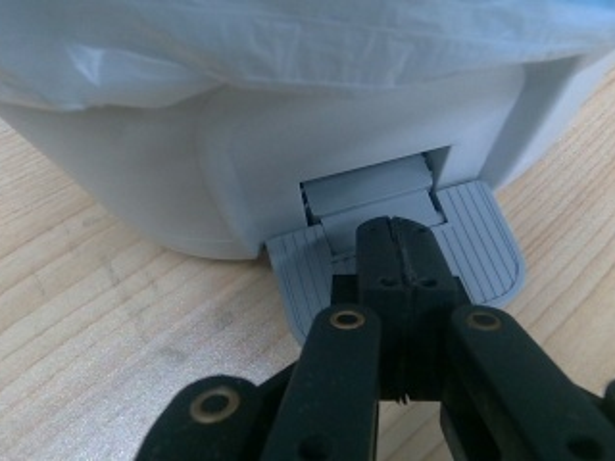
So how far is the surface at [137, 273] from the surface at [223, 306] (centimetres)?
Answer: 2.9
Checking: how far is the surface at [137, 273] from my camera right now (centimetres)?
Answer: 13.1
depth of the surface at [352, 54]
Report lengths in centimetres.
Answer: 4.7
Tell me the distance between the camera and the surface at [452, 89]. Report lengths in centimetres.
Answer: 8.2
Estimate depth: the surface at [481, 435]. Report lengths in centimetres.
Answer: 6.1
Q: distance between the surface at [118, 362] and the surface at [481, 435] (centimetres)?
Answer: 9.8
